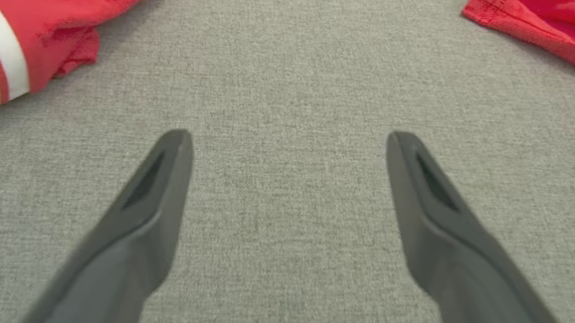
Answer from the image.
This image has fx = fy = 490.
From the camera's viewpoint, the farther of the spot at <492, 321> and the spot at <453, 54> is the spot at <453, 54>.
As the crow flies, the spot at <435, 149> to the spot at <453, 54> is 72 mm.
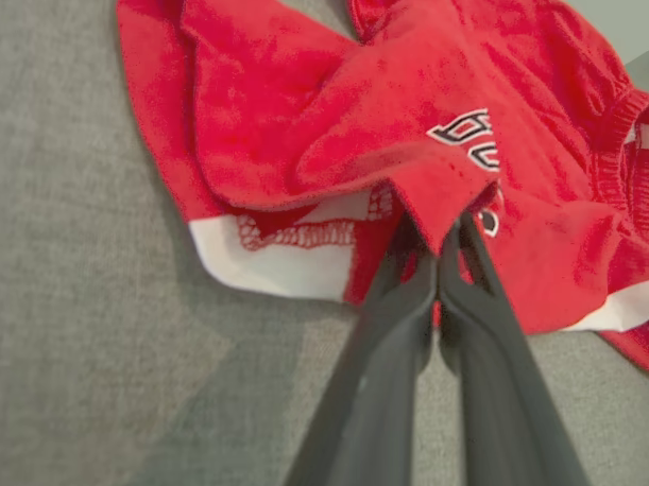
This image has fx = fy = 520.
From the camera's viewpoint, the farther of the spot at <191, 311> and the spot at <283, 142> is the spot at <283, 142>.
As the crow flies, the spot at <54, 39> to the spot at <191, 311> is 68 mm.
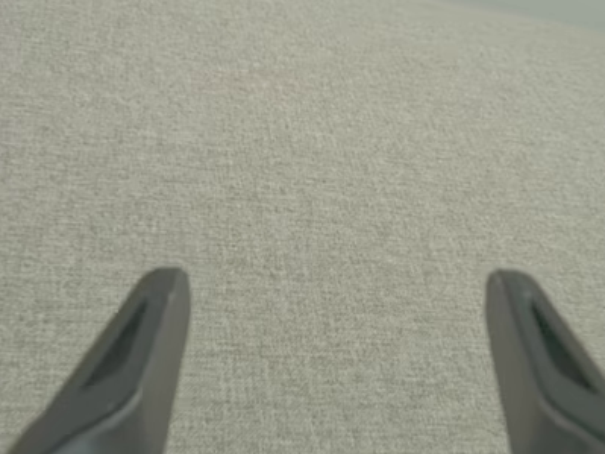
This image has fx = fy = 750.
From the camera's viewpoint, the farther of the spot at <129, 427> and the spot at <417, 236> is the spot at <417, 236>.
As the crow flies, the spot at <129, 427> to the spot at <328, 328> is 143 mm.
